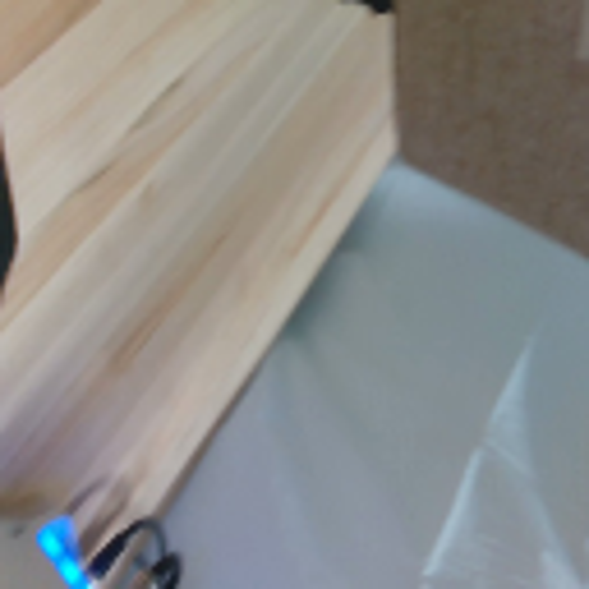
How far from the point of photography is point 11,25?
359 millimetres

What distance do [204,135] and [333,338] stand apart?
0.943 feet

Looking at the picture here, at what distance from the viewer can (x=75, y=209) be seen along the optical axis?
43.0cm

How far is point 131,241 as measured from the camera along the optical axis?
0.479 m

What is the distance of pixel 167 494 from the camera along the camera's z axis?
1.994ft

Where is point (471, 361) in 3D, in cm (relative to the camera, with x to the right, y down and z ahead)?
(21.4, 6.2, 68.9)

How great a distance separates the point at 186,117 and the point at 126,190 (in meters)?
0.074

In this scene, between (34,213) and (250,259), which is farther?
(250,259)

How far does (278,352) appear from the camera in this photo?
0.717 metres

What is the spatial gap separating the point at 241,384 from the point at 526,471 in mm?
323

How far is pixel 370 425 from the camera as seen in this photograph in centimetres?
66.2

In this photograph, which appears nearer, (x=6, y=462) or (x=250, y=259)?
(x=6, y=462)

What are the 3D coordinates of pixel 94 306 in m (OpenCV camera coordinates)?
(-0.163, 0.008, 0.466)

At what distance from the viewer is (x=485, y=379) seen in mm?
677

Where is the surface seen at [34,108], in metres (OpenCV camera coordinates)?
(-0.175, -0.093, 0.385)

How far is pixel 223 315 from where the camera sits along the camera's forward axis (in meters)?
0.603

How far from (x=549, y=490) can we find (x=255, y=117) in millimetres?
425

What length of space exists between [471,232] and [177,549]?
1.599ft

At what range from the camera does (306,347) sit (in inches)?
28.32

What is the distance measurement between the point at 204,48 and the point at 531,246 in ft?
1.610
